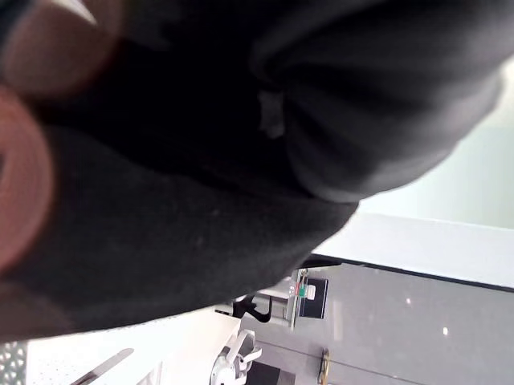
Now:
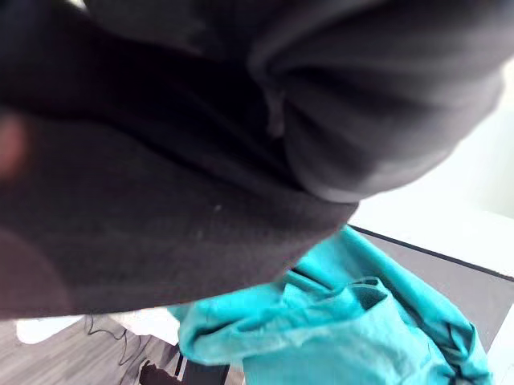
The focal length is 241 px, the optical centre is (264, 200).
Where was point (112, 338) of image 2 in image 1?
out of view
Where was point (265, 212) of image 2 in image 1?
on the gripper
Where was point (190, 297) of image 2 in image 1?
on the gripper
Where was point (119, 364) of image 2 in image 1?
out of view
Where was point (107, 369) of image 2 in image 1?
out of view
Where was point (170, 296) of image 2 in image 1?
on the gripper
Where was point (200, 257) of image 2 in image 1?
on the gripper
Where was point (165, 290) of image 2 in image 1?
on the gripper
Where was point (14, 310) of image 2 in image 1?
on the gripper
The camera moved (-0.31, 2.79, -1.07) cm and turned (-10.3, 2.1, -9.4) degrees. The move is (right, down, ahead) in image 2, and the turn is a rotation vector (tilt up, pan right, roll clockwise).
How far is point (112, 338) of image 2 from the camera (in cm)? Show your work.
In image 1: out of view, so can't triangulate
Depth by eye ≈ 101.1 cm
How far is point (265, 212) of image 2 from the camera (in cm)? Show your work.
In image 1: it moves with the camera, so can't triangulate
Depth by eye ≈ 7.0 cm
